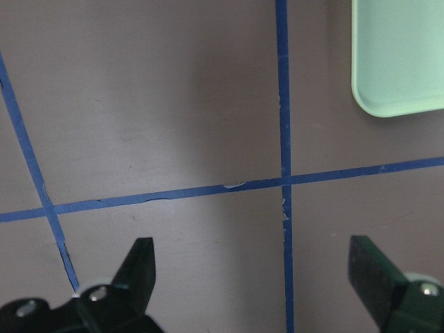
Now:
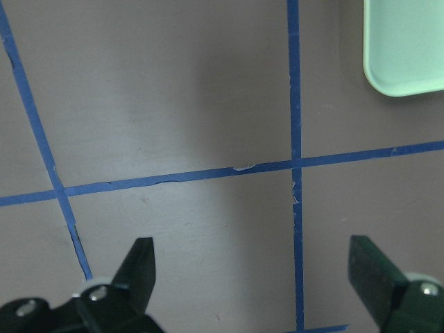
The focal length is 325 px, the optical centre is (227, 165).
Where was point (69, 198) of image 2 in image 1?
[59, 215]
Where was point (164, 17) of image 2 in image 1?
[154, 38]
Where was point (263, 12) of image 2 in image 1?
[253, 34]
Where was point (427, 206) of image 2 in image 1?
[415, 221]
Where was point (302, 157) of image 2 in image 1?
[292, 174]
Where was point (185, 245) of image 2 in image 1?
[176, 261]
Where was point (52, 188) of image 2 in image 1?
[41, 206]
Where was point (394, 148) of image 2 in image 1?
[382, 166]
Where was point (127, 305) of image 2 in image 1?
on the gripper
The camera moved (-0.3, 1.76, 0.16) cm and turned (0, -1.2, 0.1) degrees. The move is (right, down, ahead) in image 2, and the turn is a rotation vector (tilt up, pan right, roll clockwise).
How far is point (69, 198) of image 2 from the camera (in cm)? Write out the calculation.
Match in image 1: (59, 215)
Lens distortion: small
Without the rotation = (59, 215) rotated by (0, 1.2, -0.1) degrees = (68, 215)
Shift in y = 215 - 198 = 17 px
Pixels from centre = 215 - 165 = 50 px
Depth = (focal length * move down - pixels from centre * move ahead) / shift = (325 * 1.76 - 50 * 0.16) / 17 = (572 - 8) / 17 = 564 / 17 = 33.2 cm
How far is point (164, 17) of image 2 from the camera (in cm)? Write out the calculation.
Match in image 1: (154, 38)
Lens distortion: small
Without the rotation = (154, 38) rotated by (0, 1.2, -0.1) degrees = (161, 39)
Shift in y = 39 - 17 = 22 px
Pixels from centre = 39 - 165 = -126 px
Depth = (focal length * move down - pixels from centre * move ahead) / shift = (325 * 1.76 - (-126) * 0.16) / 22 = (572 - (-20.16)) / 22 = 592.16 / 22 = 26.9 cm
